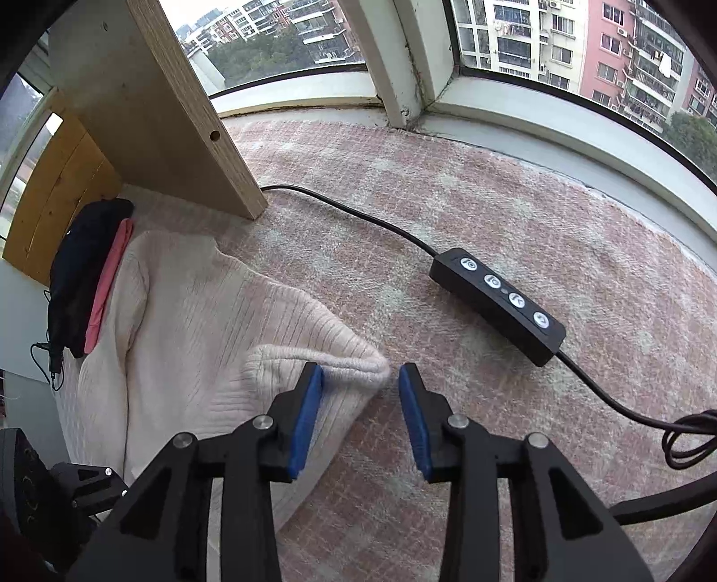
sensor-to-surface at (408, 279) distance = 13.8 cm
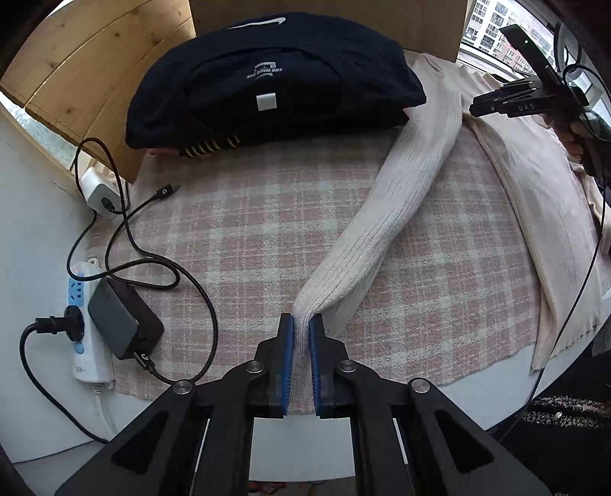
sensor-to-surface at (469, 405) distance = 13.9 cm
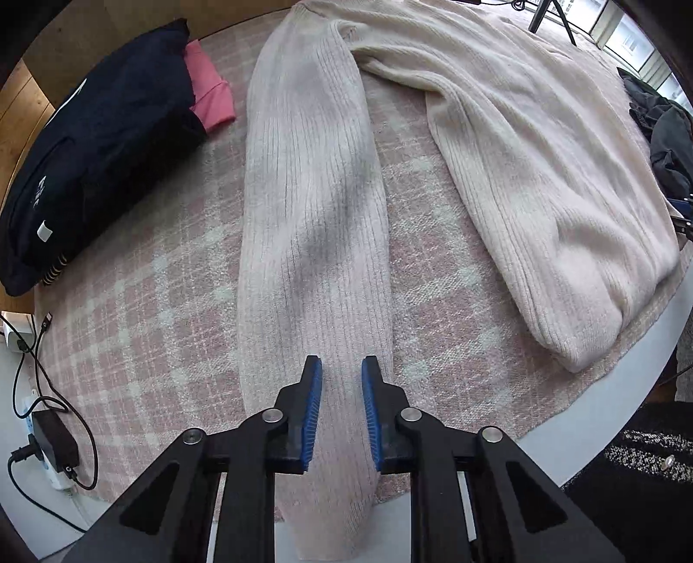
sensor-to-surface at (495, 192) distance = 14.2 cm
